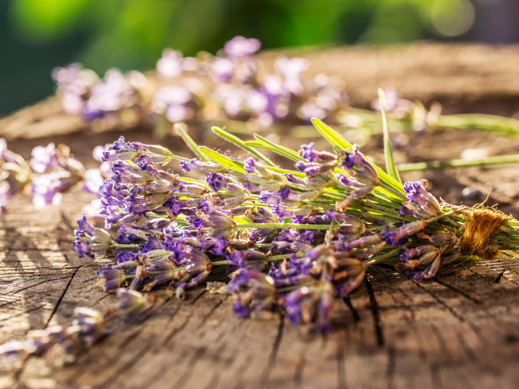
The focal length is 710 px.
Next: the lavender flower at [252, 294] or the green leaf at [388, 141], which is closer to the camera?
the lavender flower
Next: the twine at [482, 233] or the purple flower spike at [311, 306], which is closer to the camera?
the purple flower spike
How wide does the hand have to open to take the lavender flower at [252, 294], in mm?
12 millimetres
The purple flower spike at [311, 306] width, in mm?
12 millimetres
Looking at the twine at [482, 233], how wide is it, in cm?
1.2 centimetres
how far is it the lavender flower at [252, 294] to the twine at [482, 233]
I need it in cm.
6.9 centimetres
